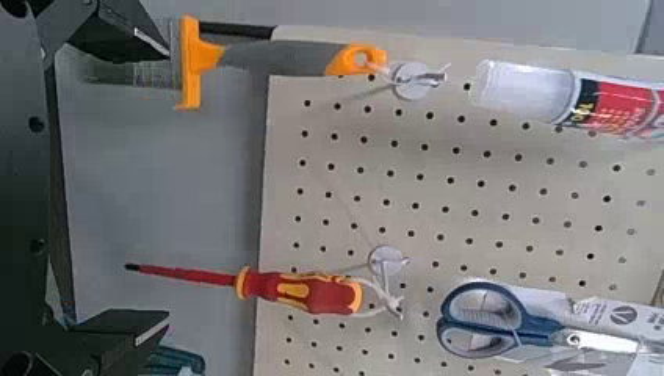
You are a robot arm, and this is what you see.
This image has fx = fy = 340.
Question: Camera distance of pixel (422, 141) in centimetres?
Answer: 34

Question: Pixel (382, 359): less than 30 centimeters from camera?
Answer: no

Question: At what distance from the camera does pixel (631, 36) appear in centimetres?
Answer: 31

Question: Less than 18 centimeters between the lens and pixel (256, 339)?
Answer: no

Question: Tell me the distance between pixel (99, 218) and pixel (299, 323). I need it in centimetres.
Answer: 28

Question: Give the depth of pixel (207, 121) relative to the camera. I need it in centimetres.
Answer: 37

